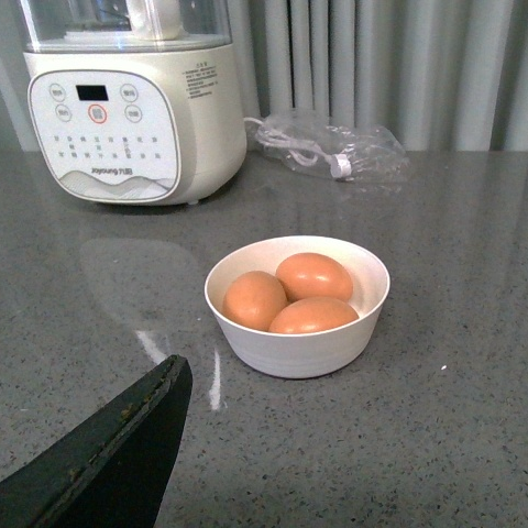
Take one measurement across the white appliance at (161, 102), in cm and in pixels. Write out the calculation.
Actual size ≈ 21.5 cm
Edge pixels: (29, 102), (240, 102)
Size in the image = 240 - 29 = 211 px
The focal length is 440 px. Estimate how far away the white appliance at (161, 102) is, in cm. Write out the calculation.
Distance = focal length * actual size / size in the image = 440 * 21.5 / 211 = 44.8 cm
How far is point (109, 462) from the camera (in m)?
0.07
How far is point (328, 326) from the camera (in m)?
0.25
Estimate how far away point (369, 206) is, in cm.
51.0
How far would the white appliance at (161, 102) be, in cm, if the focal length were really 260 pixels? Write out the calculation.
Distance = focal length * actual size / size in the image = 260 * 21.5 / 211 = 26.5 cm
